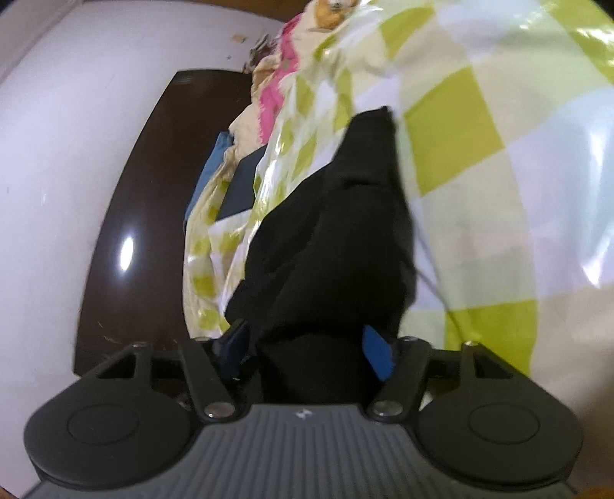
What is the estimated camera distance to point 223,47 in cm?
142.3

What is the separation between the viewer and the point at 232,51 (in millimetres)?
1434

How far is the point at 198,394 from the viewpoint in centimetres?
6.3

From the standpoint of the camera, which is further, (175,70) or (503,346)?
(175,70)

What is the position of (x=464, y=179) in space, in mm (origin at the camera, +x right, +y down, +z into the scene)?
(66, -32, 98)

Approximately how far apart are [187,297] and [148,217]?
0.412 m

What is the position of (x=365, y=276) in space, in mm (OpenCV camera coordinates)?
(29, 8, 124)

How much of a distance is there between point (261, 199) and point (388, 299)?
17.30 inches

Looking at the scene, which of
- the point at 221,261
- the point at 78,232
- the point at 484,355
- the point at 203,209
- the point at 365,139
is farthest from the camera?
the point at 78,232

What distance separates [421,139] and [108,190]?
1273 mm

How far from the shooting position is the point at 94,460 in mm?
31

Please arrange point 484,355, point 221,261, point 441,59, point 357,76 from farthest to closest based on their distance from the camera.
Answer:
1. point 221,261
2. point 357,76
3. point 441,59
4. point 484,355

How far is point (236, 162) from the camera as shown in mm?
846

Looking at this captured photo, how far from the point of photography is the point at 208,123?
112.3 centimetres

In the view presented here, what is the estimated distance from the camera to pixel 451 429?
4.3 centimetres

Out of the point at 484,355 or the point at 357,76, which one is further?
the point at 357,76

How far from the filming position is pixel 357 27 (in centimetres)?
19.1

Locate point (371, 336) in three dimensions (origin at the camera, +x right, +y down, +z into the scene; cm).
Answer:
(3.0, 3.2, 11.3)

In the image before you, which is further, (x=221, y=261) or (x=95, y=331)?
(x=95, y=331)

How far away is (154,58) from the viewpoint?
1.228 metres

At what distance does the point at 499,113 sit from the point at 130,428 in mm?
144

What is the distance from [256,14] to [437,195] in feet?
7.874
